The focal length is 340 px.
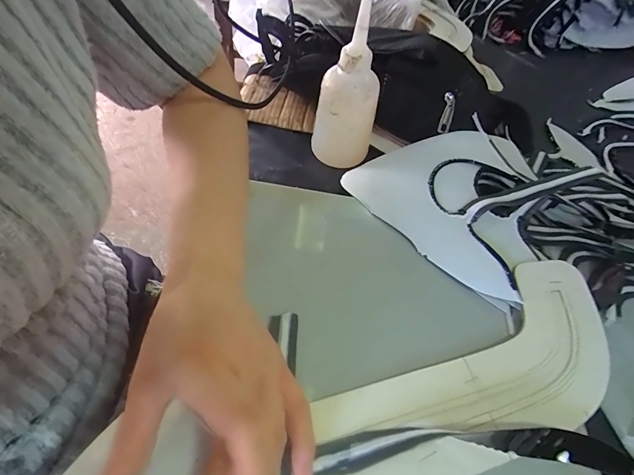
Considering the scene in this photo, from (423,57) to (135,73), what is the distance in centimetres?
33.1

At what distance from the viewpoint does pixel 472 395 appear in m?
0.230

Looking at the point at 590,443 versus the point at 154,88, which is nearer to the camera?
the point at 590,443

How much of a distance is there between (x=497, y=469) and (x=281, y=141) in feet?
1.187

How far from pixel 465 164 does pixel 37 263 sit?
35.9 cm

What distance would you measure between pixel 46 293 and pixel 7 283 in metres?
0.028

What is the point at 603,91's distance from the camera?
623 millimetres

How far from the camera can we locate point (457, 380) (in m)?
0.235

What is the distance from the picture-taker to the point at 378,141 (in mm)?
421

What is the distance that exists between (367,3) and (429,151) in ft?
0.528

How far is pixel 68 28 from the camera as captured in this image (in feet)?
0.596

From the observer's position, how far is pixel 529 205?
0.333m

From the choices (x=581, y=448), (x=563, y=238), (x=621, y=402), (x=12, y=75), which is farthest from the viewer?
(x=563, y=238)

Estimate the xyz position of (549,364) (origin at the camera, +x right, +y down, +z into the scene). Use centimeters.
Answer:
(16.9, 9.3, 25.0)

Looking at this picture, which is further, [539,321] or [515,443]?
[539,321]

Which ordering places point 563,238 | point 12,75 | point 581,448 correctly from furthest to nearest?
point 563,238 > point 581,448 > point 12,75

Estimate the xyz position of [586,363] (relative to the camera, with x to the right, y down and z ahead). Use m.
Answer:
(0.201, 0.094, 0.255)

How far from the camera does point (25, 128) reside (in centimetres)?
14.9

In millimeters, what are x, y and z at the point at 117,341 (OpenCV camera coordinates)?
(-181, 95, 311)

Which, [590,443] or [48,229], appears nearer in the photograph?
[48,229]

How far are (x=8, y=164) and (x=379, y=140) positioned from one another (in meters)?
0.358

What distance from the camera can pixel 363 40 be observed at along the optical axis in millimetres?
311

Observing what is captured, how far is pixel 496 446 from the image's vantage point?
8.34 inches
